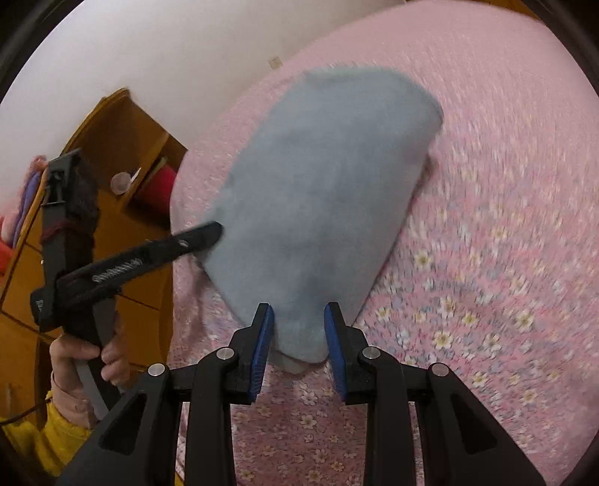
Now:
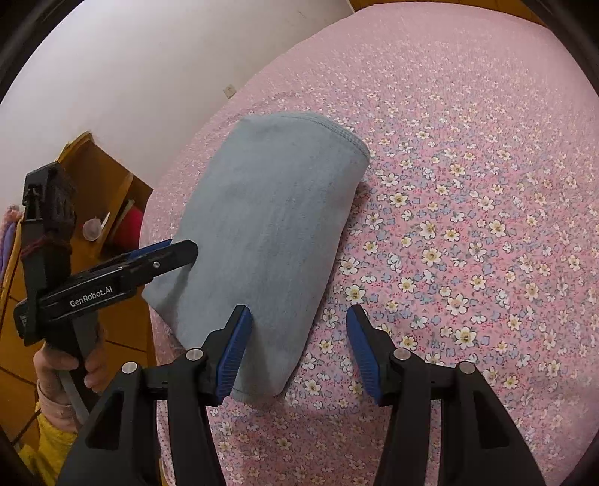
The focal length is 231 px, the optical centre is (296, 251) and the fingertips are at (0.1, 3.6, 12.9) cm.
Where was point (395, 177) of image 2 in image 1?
[465, 154]
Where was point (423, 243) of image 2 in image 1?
[491, 220]
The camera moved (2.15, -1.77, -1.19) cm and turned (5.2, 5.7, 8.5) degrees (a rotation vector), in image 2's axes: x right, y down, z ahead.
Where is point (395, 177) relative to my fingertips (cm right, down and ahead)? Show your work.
Match in image 1: (465, 154)
Lens distortion: too large to triangulate
Estimated depth ≈ 13.3 cm
Right of the camera ≈ 6.3 cm
Down from the camera ≈ -4.7 cm
Offset = (right, down, depth) - fingertips = (6.3, -4.7, 13.3) - (0.1, 3.6, 12.9) = (6.2, -8.3, 0.4) cm
Would the fingertips close on that exact spot? no
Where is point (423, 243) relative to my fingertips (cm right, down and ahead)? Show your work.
Match in image 1: (491, 220)
Lens distortion: too large to triangulate
Estimated depth ≈ 11.0 cm
Right of the camera ≈ 6.7 cm
Down from the camera ≈ -0.5 cm
Offset = (right, down, depth) - fingertips = (6.7, -0.5, 11.0) - (0.1, 3.6, 12.9) = (6.6, -4.1, -1.9) cm
Would the fingertips close on that exact spot? no
